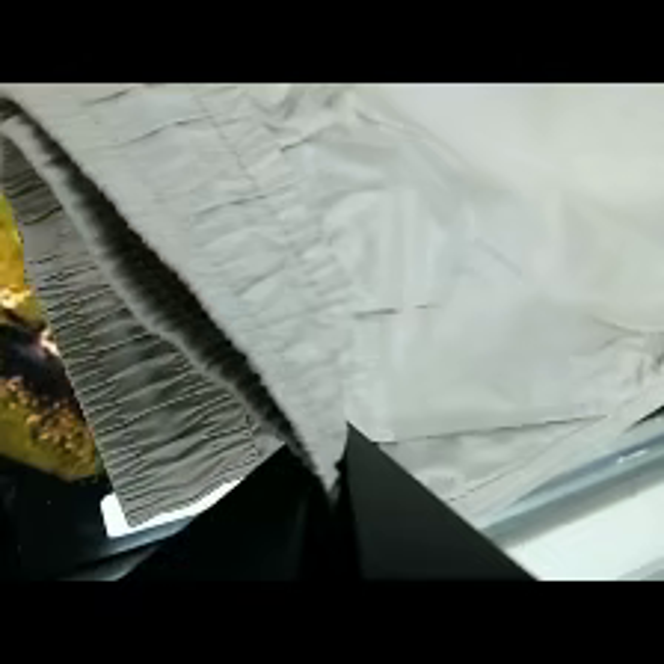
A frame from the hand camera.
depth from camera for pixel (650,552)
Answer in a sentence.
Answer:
That's 17.4 in.
